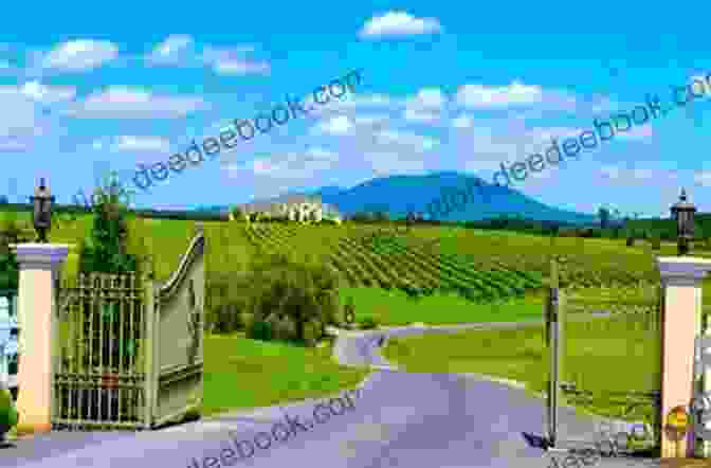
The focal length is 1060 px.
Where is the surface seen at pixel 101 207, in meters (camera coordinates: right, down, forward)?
(-4.24, -0.45, 17.62)

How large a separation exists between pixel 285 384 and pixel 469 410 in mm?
5674

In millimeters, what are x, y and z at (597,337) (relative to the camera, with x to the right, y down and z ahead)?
(15331, 6542, 67062)

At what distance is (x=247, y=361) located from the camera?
28875mm

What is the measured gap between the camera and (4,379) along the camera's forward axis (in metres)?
14.8

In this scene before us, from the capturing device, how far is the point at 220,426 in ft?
56.4

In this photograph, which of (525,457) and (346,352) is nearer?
(525,457)

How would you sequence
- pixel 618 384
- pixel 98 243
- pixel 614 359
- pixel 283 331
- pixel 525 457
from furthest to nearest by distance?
pixel 283 331 > pixel 614 359 > pixel 618 384 > pixel 98 243 > pixel 525 457

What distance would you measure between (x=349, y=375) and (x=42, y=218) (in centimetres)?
1894

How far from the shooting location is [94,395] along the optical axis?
16078mm

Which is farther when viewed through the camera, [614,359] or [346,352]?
[346,352]

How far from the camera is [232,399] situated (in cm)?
2220

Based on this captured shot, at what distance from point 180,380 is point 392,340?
52213 millimetres

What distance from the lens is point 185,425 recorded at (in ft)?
55.9

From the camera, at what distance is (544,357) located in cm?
5816

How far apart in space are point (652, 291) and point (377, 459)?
442 cm

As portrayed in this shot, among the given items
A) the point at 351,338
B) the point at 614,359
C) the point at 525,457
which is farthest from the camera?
the point at 351,338

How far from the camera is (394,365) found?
5156 centimetres

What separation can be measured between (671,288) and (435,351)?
51.9 m

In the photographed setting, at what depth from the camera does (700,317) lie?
1412cm

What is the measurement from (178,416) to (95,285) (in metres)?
2.75

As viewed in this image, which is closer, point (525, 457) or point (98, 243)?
point (525, 457)

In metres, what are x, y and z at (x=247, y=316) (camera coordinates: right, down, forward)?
(-5.96, 4.51, 58.12)
